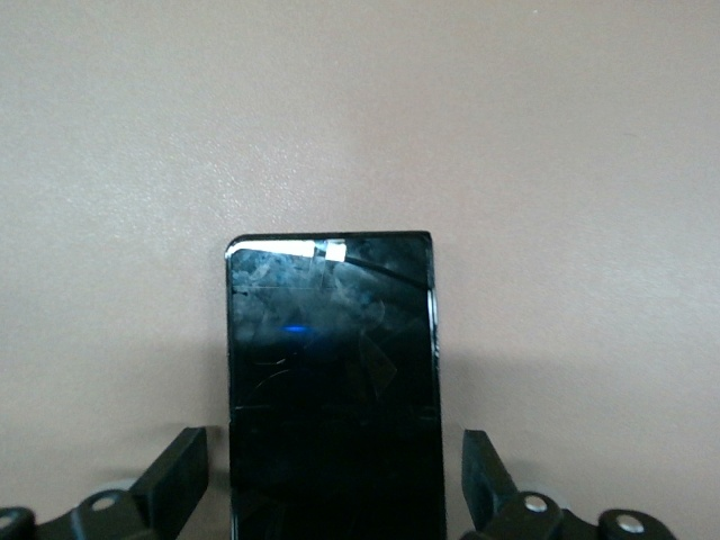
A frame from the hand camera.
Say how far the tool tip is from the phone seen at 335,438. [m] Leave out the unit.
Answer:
0.026
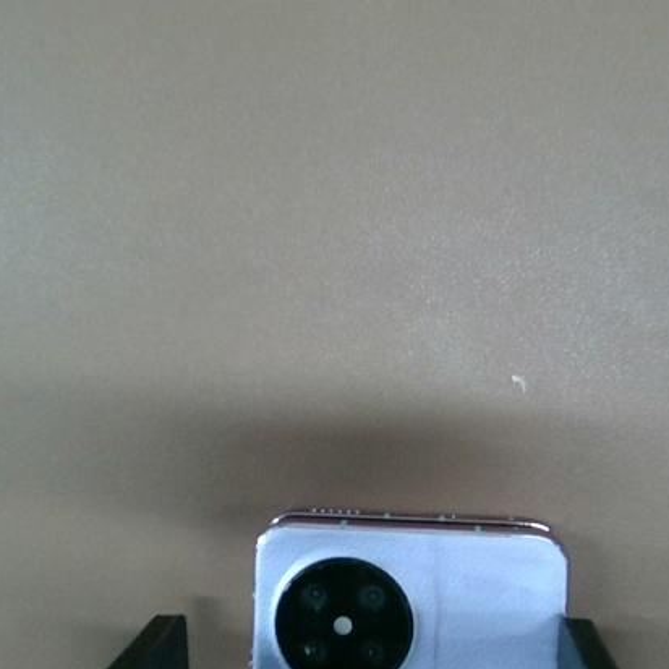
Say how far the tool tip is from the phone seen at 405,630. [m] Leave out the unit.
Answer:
0.024
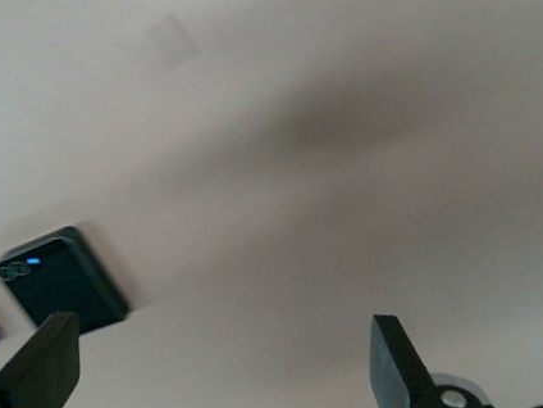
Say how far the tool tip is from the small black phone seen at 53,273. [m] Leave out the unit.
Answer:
0.249
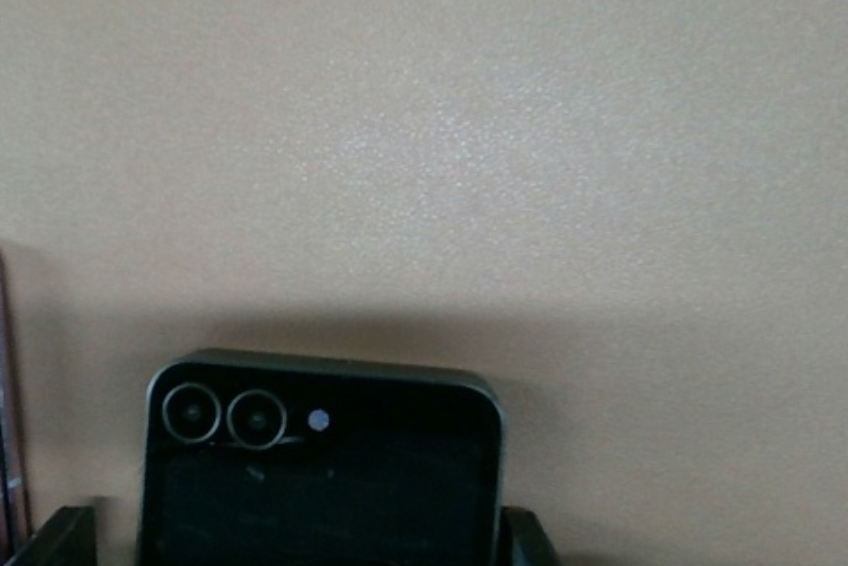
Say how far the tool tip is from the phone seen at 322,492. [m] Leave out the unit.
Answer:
0.040
